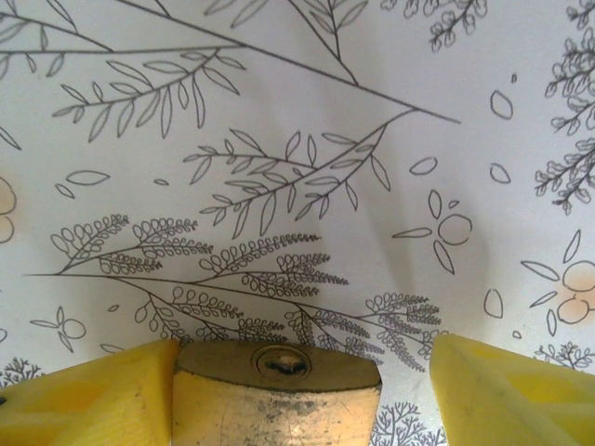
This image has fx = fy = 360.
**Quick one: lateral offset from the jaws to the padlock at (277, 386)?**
Roughly 0.7 cm left for the padlock at (277, 386).

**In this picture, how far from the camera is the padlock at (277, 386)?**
It's about 7.6 cm away.

